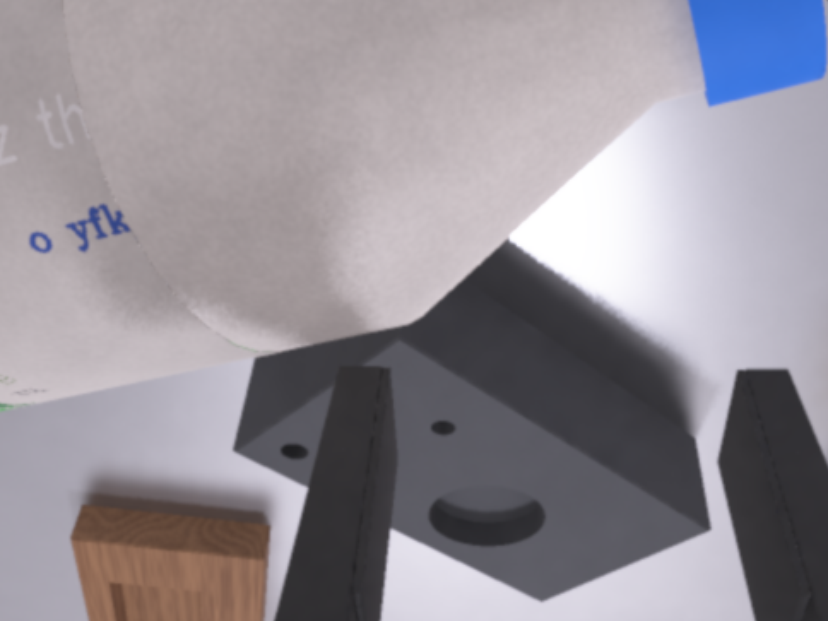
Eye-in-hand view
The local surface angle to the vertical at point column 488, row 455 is 90 deg.
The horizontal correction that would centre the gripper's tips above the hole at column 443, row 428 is 4.6 cm.
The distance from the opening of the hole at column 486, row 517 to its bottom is 0.6 cm.
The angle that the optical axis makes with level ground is 42 deg.
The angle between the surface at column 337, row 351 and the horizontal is 90 deg.
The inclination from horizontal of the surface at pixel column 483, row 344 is 90 deg.
